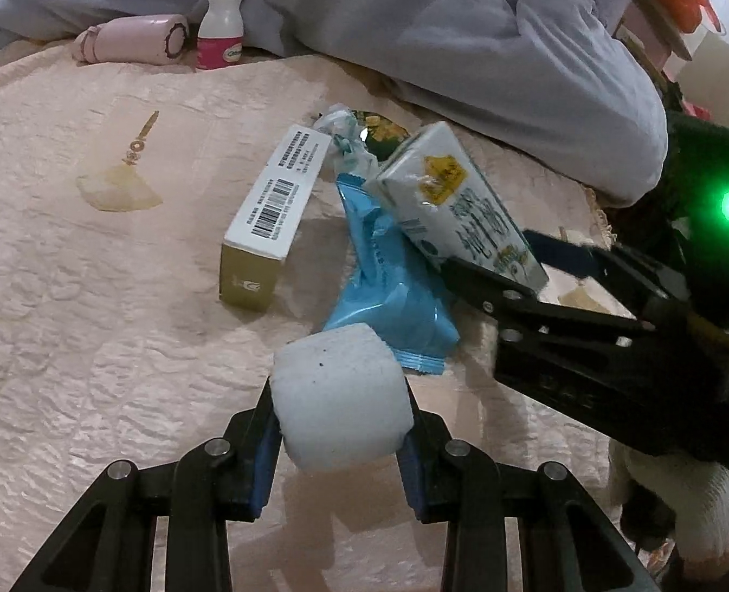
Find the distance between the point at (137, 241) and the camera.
15.8 centimeters

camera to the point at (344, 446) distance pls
7.9 centimeters

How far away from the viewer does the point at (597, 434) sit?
17.8 centimeters

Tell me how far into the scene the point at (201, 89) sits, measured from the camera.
22.6 centimeters

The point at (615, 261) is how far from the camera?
13.8 centimeters

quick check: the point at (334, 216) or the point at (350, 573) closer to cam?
the point at (350, 573)

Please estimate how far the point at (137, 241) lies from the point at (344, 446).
16.3 centimeters

